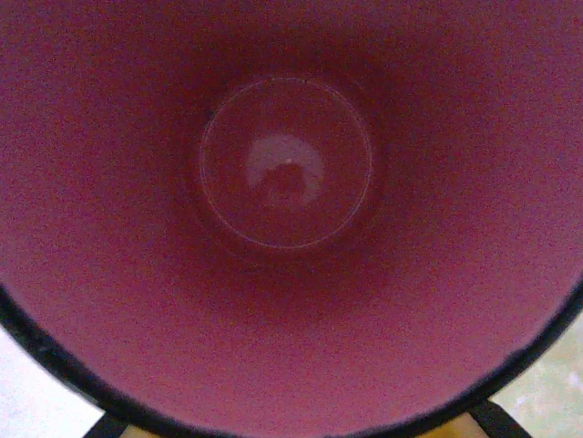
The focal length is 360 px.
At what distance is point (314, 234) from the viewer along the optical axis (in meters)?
0.155

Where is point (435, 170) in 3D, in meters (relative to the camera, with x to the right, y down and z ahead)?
(0.038, -0.013, 0.095)

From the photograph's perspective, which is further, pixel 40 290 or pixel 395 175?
pixel 395 175

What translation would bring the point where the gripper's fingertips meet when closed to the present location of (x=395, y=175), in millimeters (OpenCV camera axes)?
(34, -52, 32)

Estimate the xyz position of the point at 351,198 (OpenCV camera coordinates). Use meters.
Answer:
(0.025, -0.009, 0.153)

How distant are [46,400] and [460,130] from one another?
1.123 ft

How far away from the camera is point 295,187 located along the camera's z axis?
0.153 m

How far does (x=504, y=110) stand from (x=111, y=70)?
7.7 cm

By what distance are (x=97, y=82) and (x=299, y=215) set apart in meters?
0.098

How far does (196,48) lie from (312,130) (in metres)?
0.064

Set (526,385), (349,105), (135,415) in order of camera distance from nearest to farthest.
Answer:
(135,415) < (349,105) < (526,385)

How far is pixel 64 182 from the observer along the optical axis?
61 mm

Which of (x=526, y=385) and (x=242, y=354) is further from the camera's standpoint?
(x=526, y=385)

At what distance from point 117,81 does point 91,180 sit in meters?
0.022

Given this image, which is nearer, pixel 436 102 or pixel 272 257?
pixel 436 102

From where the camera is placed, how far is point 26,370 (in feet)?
0.902

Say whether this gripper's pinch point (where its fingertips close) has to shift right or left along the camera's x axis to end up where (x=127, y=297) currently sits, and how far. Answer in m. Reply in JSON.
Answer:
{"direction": "left", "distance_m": 0.031}

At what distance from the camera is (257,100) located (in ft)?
0.489

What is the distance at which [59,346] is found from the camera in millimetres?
44

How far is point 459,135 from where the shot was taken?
8.3cm

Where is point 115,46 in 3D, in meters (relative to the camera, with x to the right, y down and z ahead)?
(-0.035, -0.034, 0.069)

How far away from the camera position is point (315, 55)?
0.407 ft

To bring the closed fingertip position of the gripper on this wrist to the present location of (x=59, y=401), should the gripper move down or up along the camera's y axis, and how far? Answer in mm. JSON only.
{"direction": "down", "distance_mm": 105}

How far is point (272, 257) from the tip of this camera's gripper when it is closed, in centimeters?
5.6

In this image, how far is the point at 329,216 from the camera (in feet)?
0.505

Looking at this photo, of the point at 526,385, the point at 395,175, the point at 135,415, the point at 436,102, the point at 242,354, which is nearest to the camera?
the point at 135,415

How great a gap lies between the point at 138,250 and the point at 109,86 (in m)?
0.035
